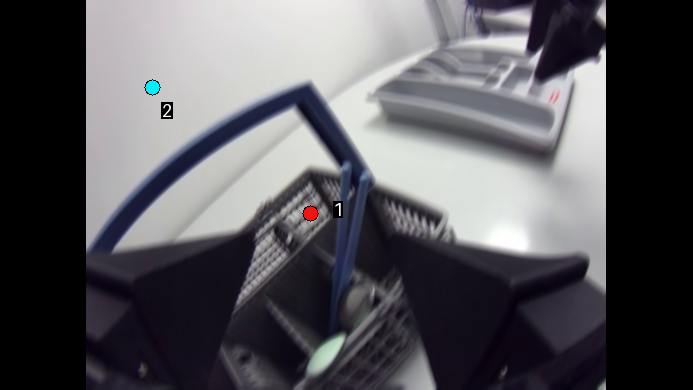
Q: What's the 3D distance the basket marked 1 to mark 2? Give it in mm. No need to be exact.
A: Just about 463 mm.
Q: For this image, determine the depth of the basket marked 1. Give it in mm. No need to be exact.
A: That's 256 mm.
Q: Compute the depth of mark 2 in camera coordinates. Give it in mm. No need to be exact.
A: The depth is 399 mm.
